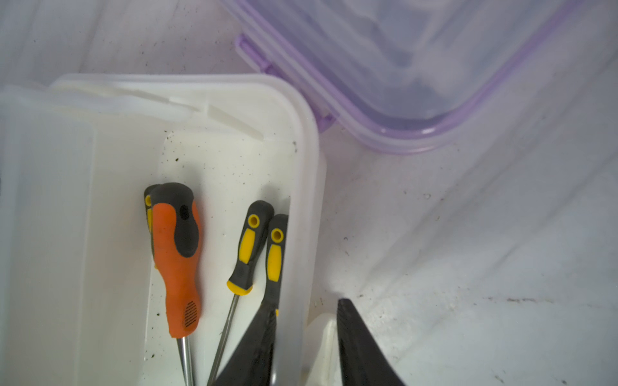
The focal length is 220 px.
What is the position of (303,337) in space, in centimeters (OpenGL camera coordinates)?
(-0.1, -5.2, -8.2)

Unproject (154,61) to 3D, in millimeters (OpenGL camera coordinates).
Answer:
(-129, 102, -184)

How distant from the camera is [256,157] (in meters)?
0.159

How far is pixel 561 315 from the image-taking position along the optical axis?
116mm

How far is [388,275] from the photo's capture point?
0.451ft

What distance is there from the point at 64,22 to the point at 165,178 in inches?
7.68

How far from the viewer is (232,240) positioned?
0.166m

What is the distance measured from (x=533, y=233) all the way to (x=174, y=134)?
0.247m

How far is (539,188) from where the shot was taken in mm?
118

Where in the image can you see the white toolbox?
(307, 167)

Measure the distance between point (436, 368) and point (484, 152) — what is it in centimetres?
12.4

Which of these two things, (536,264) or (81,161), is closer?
(536,264)

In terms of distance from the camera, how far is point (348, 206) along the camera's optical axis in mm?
144

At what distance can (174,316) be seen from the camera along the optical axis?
155mm

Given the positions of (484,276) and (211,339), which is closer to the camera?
(484,276)

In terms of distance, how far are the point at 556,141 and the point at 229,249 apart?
211 mm

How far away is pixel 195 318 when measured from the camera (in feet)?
0.538
